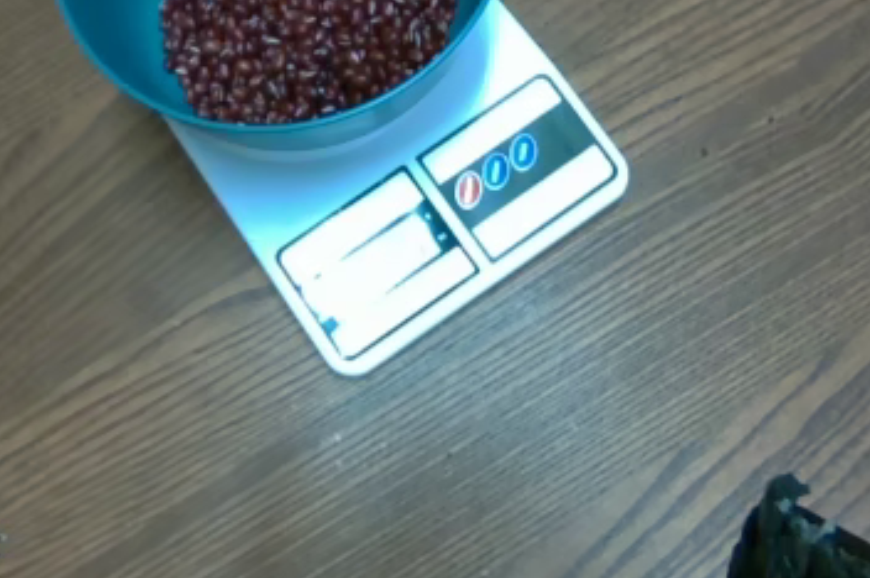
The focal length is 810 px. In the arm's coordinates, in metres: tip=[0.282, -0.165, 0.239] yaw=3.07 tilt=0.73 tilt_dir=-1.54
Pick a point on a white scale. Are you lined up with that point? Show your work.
White scale: at (396, 218)
Where the gripper would land if lowered vertically: (416, 494)
Error right in the picture ≈ -0.007 m
Error up in the picture ≈ 0.113 m
Picture right, in the arm's axes = (cos(yaw), sin(yaw)) = (cos(3.07), sin(3.07)) = (-0.997, 0.072)
Picture up, in the arm's axes = (-sin(yaw), cos(yaw)) = (-0.072, -0.997)
Move = error right × picture right + error up × picture up = -0.007 × (-0.997, 0.072) + 0.113 × (-0.072, -0.997) = (-0.001, -0.113) m
Goal = tip + move = (0.282, -0.165) + (-0.001, -0.113) = (0.281, -0.278) m
Distance to move = √((-0.001)² + (-0.113)²) = 0.113 m
Lined up (within 0.02 m)? 0.113 ≥ 0.02, so no
